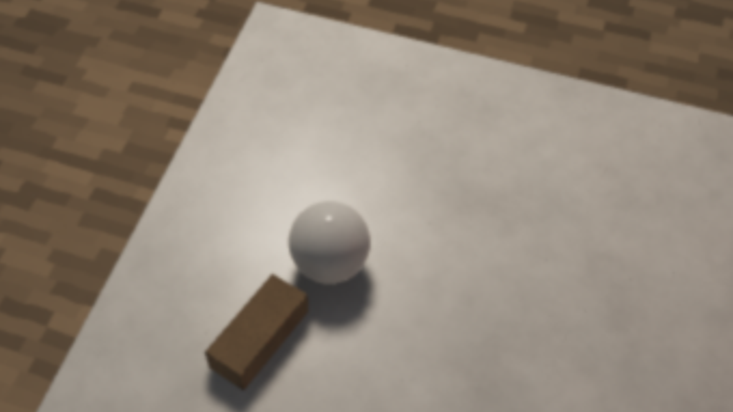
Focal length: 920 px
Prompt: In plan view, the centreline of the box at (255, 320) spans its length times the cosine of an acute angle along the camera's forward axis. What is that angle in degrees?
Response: 32

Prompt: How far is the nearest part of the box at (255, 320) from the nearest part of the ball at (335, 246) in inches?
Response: 0.6

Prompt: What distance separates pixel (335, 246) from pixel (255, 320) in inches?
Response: 3.3

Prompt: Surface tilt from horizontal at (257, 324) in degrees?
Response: 0

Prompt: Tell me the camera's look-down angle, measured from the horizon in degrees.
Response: 55

